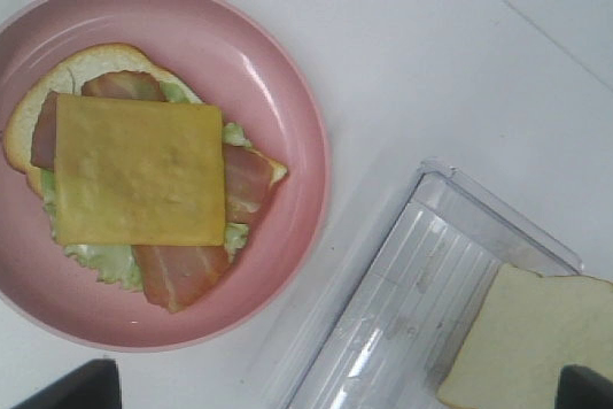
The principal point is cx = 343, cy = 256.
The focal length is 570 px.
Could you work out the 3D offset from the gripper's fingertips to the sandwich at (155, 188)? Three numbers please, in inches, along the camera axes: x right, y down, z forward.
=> (-4.1, -2.6, 7.7)
